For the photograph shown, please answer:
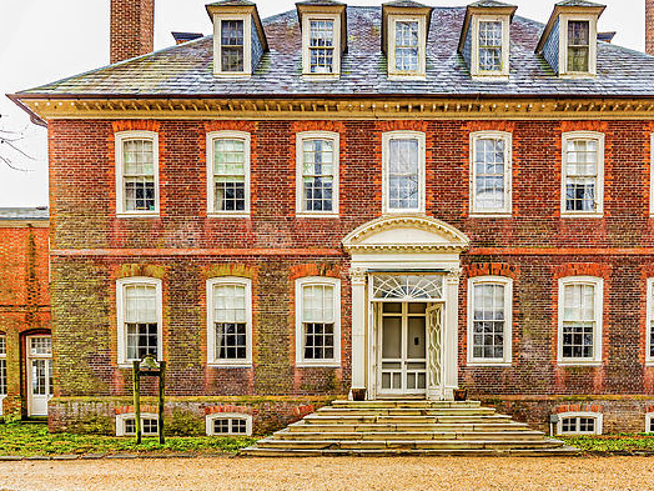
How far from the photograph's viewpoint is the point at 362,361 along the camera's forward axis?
14.4 m

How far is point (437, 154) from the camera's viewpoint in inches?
572

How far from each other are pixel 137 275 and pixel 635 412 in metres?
14.2

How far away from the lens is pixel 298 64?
15.8 meters

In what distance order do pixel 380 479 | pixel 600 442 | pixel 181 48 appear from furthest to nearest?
1. pixel 181 48
2. pixel 600 442
3. pixel 380 479

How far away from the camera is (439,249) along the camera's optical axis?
14177 millimetres

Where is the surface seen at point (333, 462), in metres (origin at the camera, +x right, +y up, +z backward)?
(0.16, -4.78, -11.70)

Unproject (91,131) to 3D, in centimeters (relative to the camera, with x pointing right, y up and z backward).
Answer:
(-648, 314, -1477)

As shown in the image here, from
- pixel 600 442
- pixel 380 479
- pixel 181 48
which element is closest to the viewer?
pixel 380 479

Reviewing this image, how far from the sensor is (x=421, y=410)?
13.7 m

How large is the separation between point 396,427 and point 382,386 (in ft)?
6.70

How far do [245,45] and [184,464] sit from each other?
36.3ft

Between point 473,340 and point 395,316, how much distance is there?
2.28 metres

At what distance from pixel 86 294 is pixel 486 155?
38.4 feet

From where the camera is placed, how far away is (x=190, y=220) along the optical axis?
48.4ft

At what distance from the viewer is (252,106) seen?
1455 cm

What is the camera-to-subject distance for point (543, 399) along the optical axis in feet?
46.6

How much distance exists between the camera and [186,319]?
14748 millimetres

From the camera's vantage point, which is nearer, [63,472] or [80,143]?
[63,472]

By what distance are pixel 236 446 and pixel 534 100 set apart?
1192 cm

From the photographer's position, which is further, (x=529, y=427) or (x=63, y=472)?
(x=529, y=427)

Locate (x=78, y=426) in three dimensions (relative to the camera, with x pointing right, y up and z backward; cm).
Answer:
(-675, -491, -1468)
